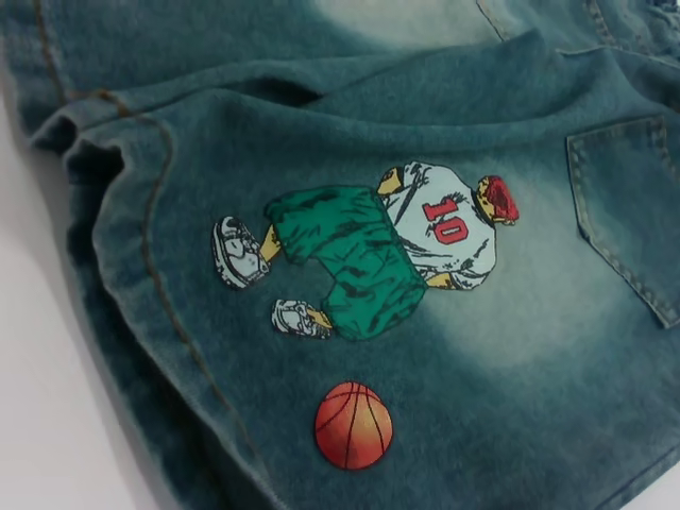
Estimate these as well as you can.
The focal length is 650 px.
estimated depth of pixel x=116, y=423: 0.176 m
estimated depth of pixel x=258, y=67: 0.229 m
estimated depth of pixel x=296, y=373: 0.209 m
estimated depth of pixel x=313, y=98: 0.247 m
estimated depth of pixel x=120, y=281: 0.185 m
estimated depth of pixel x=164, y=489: 0.177 m
